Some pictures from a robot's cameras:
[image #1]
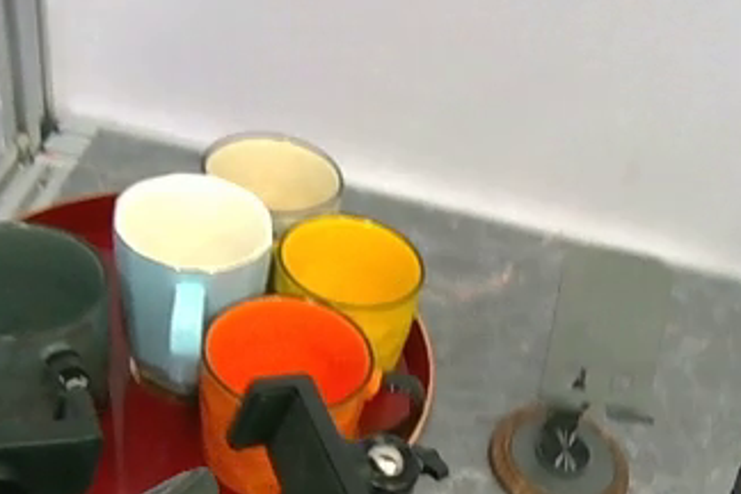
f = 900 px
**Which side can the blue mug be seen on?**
left

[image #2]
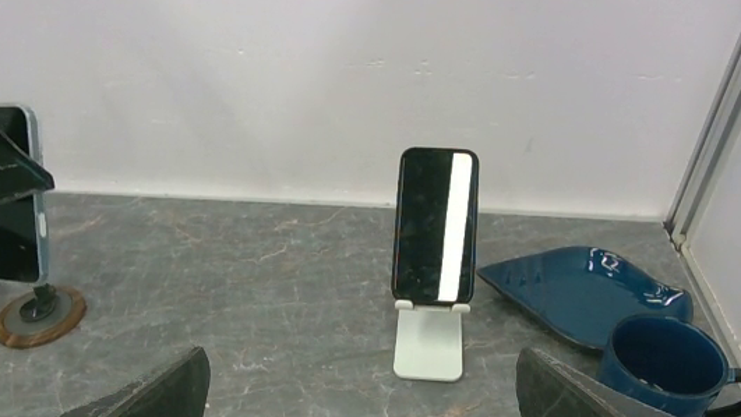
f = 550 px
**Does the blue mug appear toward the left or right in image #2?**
right

